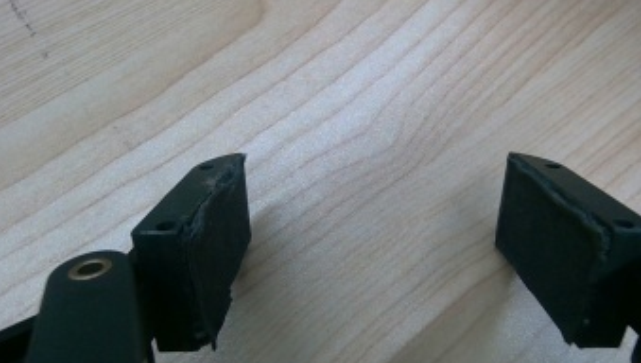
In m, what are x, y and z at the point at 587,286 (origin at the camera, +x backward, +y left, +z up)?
(-0.058, -0.040, -0.016)

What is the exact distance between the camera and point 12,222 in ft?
0.366

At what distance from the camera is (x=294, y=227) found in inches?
4.21

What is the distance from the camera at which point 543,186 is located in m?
0.071

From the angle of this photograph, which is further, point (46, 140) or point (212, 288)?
point (46, 140)

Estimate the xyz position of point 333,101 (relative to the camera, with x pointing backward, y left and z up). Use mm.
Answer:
(-123, -4, 24)

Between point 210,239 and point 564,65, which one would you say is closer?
point 210,239

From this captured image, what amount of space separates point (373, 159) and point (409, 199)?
0.015 m

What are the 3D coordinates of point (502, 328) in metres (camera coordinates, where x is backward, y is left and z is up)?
(-0.093, -0.043, -0.035)

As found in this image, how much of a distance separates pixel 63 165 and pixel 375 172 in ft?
0.282

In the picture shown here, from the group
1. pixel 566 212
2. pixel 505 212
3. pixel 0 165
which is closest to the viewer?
pixel 566 212

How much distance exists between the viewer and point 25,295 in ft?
0.338

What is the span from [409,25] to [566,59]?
5.1cm

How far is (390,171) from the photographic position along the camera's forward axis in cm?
11.2

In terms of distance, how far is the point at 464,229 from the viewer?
4.09 inches

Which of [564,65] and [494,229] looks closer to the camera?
[494,229]

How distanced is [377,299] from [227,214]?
0.042m

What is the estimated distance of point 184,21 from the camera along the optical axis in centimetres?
13.9

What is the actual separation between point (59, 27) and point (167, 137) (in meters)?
0.059

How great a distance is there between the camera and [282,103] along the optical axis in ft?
0.405

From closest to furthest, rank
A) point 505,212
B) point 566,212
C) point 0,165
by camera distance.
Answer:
point 566,212
point 505,212
point 0,165

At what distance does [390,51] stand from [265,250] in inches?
2.87

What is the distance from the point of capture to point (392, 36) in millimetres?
132
